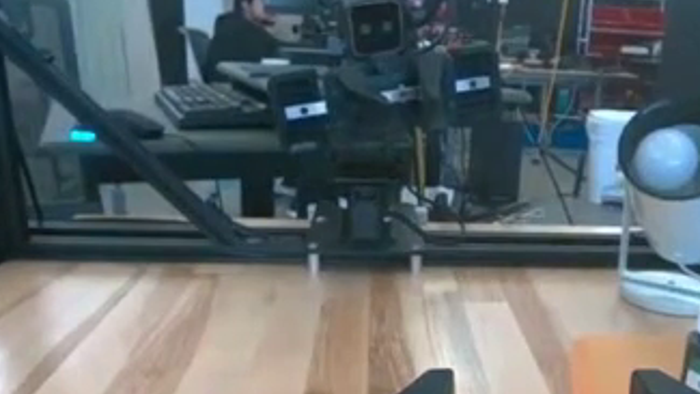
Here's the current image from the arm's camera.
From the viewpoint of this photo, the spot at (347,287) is sixty-nine centimetres away.
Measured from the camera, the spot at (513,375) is fifty-one centimetres away.
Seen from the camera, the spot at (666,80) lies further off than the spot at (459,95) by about three hundred fifty-six centimetres.
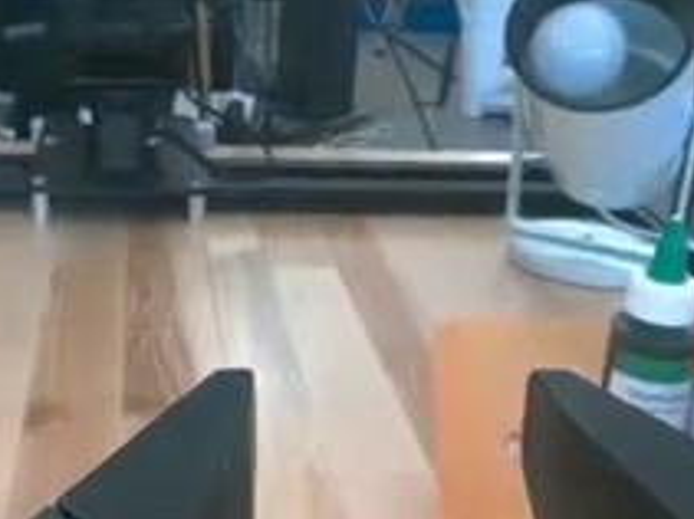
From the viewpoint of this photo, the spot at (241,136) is eighty centimetres away.
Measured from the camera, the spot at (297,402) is fifty-one centimetres away.
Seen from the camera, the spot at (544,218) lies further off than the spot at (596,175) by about eleven centimetres.
